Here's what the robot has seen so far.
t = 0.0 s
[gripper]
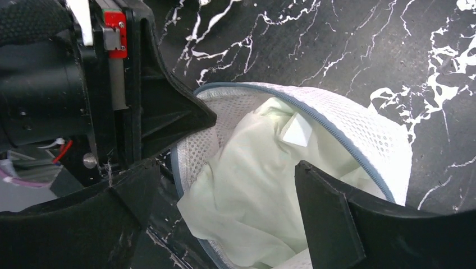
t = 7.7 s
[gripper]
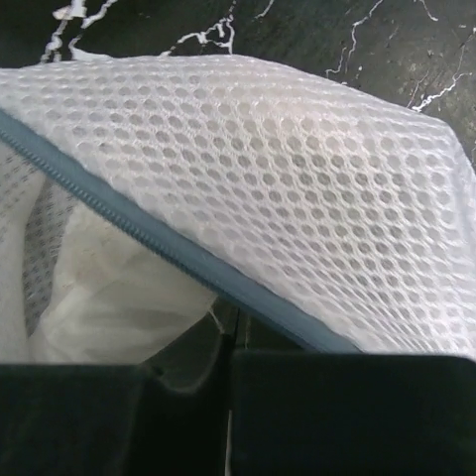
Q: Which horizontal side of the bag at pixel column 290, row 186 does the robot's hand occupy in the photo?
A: Left.
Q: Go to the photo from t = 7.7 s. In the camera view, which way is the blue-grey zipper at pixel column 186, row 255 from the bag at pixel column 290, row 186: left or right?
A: Left.
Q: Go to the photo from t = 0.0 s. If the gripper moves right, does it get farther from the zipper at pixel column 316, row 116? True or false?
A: False.
